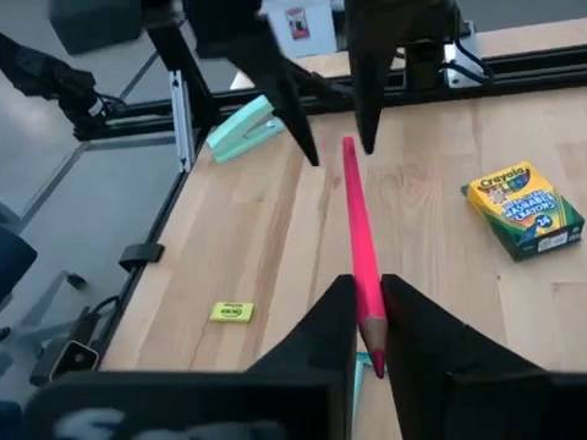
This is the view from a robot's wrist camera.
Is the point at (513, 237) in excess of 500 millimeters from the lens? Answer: no
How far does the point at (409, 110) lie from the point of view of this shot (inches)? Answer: 22.8 inches
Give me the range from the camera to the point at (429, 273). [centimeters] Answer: 40.1 centimeters
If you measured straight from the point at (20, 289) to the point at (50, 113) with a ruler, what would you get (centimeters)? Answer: 161.6 centimeters
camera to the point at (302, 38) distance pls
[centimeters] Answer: 212.3 centimeters
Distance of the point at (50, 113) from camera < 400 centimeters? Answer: yes
